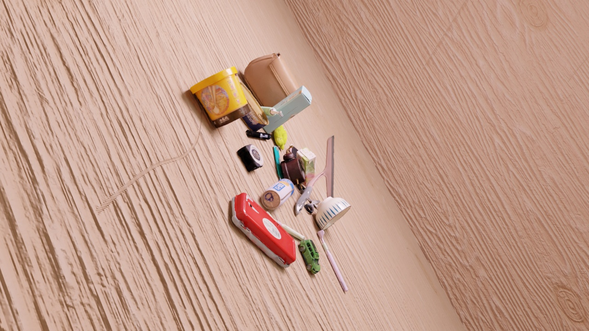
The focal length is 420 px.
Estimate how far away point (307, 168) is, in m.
1.29
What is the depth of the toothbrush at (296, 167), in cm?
142.0
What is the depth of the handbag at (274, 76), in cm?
141.2
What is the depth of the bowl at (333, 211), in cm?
130.9
